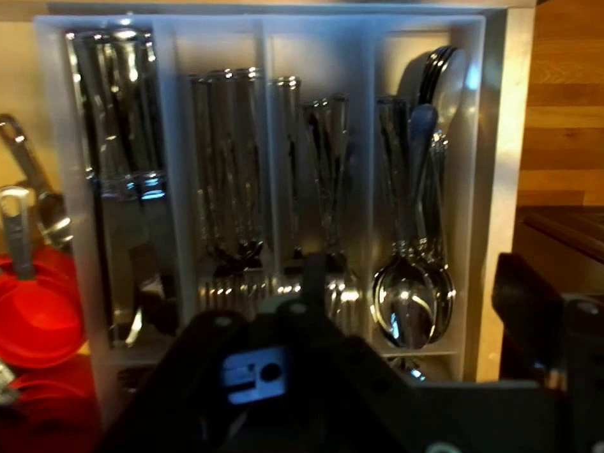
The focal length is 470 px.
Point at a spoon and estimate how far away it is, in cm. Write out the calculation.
Location: (51, 208)
Opposite edges: (9, 115), (68, 252)
Size in the image = sqrt((68 - 9)**2 + (252 - 115)**2) = 149 px
Physical size ~ 10.7 cm
Depth = focal length * physical size / size in the image = 470 * 10.7 / 149 = 33.8 cm
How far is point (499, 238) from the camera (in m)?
0.32
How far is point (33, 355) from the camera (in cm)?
34.7
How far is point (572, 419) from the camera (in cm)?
7.6
